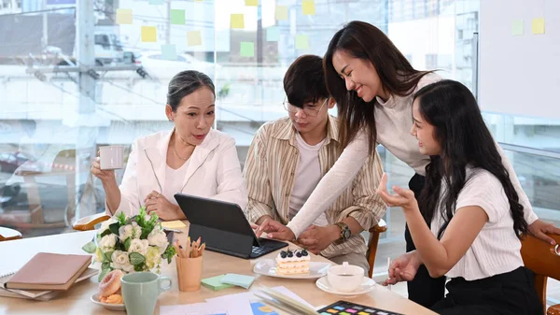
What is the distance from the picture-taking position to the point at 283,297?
59.3 inches

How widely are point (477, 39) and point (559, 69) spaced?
3.32 feet

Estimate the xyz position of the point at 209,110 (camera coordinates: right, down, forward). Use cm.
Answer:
(-28, -19, 275)

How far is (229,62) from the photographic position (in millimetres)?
4090

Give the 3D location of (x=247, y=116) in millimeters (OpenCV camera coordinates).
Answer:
(-200, -255, 4227)

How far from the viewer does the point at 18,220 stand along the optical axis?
12.4 feet

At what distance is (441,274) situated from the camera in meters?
2.04

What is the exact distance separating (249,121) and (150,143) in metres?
1.47

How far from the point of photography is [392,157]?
464 cm

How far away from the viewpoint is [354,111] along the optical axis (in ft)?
8.79

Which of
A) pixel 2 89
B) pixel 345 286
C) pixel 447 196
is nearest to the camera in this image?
pixel 345 286

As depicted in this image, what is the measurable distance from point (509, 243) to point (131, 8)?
8.33 ft

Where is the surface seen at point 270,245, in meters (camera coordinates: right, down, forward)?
(-0.03, 0.29, 2.25)

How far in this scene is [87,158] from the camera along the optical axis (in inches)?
154

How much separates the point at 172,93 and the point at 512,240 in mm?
1436

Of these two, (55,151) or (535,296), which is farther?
(55,151)

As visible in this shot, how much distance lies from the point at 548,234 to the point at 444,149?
1.47ft

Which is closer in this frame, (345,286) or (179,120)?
(345,286)

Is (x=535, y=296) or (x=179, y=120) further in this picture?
(x=179, y=120)

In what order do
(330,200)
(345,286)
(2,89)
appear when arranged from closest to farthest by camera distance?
(345,286), (330,200), (2,89)

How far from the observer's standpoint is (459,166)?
211 cm

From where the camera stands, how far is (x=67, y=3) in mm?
3738

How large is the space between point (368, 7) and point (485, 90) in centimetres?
92
